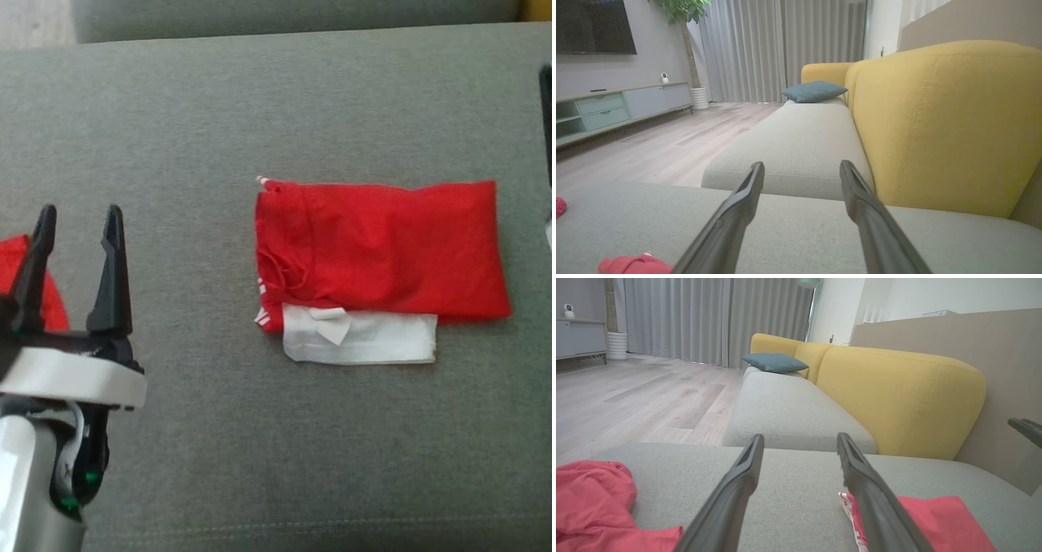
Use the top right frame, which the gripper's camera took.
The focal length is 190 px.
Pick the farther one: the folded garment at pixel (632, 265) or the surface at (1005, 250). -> the surface at (1005, 250)
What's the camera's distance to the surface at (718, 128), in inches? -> roughly 88.4 inches
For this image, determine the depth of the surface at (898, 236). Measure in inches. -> roughly 2.4 inches
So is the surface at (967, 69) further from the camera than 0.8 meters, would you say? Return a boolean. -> false
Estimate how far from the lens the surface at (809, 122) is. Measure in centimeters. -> roughly 98.1 centimeters
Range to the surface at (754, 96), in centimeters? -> roughly 387.8 centimeters
